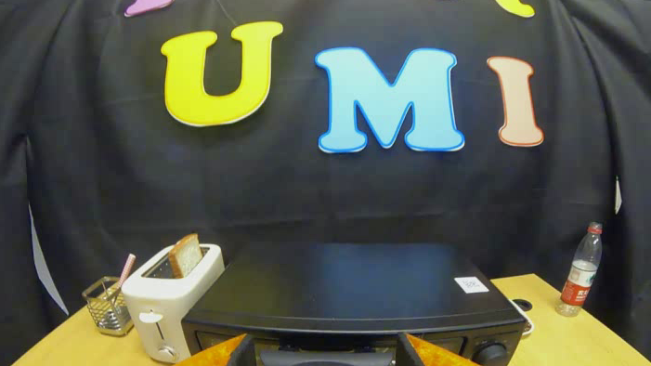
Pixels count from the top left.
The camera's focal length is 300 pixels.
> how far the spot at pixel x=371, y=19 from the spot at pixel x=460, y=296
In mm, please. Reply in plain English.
The real-world distance between the spot at pixel x=371, y=19 and the spot at pixel x=460, y=296 is approximately 776 millimetres.
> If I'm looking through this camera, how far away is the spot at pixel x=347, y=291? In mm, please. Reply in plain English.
The distance between the camera and the spot at pixel x=347, y=291 comes out to 265 millimetres.
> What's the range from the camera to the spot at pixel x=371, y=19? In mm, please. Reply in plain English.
The z-distance from the camera to the spot at pixel x=371, y=19 is 687 millimetres.
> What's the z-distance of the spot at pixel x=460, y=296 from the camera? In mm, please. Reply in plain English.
In camera coordinates, the spot at pixel x=460, y=296 has a depth of 240 millimetres.
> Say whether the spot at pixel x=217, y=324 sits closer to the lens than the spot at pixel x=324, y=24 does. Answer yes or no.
yes
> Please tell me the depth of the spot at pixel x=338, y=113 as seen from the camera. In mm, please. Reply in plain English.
From the look of it, the spot at pixel x=338, y=113 is 693 millimetres from the camera.
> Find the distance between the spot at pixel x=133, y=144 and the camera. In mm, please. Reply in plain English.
In this image, the depth of the spot at pixel x=133, y=144 is roughly 670 millimetres.
